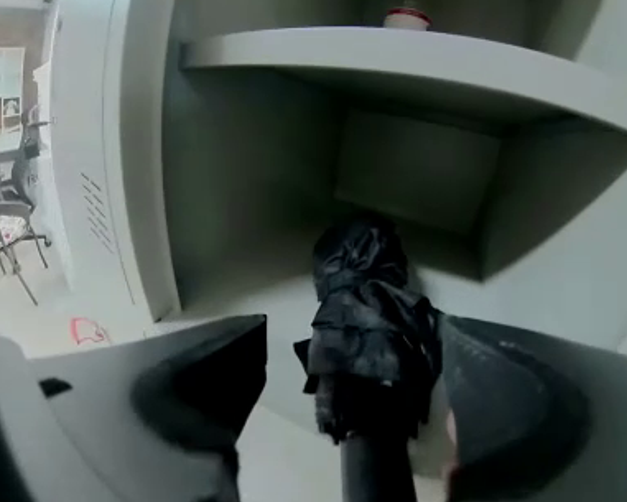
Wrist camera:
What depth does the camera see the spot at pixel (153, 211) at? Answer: 0.157 metres
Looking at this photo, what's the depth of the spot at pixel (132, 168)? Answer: 0.133 metres
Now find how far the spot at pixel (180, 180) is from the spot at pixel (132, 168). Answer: 0.063 metres
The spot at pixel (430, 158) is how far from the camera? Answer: 0.387 metres
